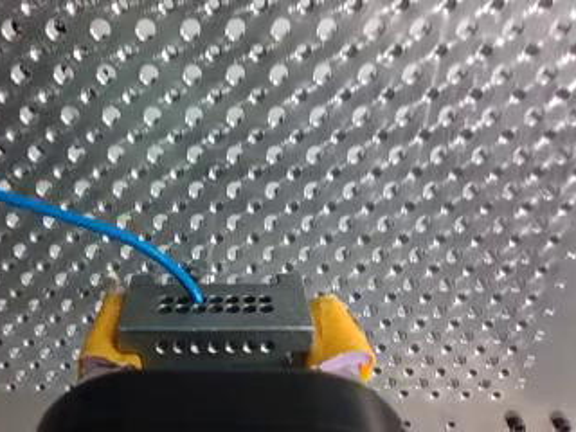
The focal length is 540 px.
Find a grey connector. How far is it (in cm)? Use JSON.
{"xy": [215, 324], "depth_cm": 11.5}
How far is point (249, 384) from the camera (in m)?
0.09
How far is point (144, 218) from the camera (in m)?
0.29
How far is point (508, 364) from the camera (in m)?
0.34
